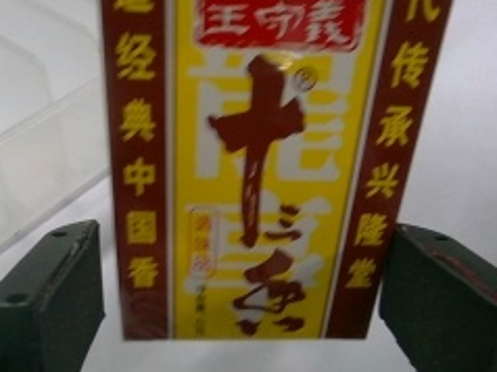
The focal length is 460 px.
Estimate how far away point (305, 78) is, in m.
0.07
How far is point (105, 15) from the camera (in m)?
0.07
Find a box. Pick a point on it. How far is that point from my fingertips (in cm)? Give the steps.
Where the fingertips would meet: at (237, 258), depth ≈ 11.4 cm
Box: at (270, 70), depth ≈ 7.1 cm
Ahead = object depth − fingertip depth = 7.1 − 11.4 = -4.3 cm
Right of the fingertips ≈ 0.2 cm
Down from the fingertips ≈ -3.2 cm
Total distance = √(ahead² + right² + down²) = √((-4.3)² + 0.2² + (-3.2)²) = 5.4 cm
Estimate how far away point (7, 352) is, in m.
0.07
